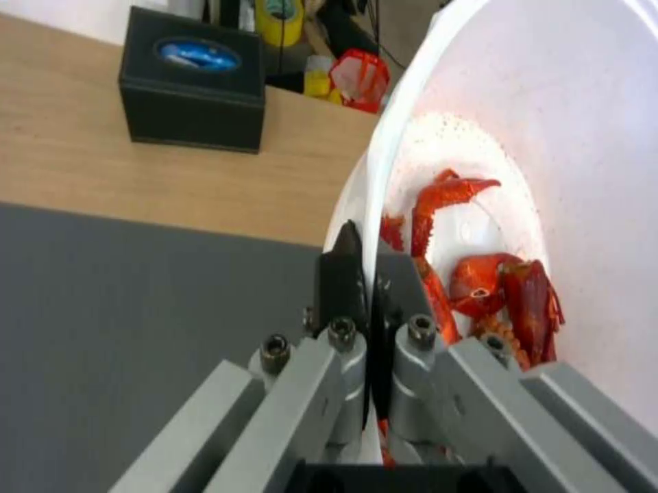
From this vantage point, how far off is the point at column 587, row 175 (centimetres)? approx. 21.0 centimetres
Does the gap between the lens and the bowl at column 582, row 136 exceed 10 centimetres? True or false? true
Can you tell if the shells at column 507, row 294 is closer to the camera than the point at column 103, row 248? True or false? true
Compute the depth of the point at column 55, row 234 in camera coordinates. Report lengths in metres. approx. 0.448 metres
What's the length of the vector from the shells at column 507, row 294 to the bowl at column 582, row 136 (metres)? approx. 0.088 metres
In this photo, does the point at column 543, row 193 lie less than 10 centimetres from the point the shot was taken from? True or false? false
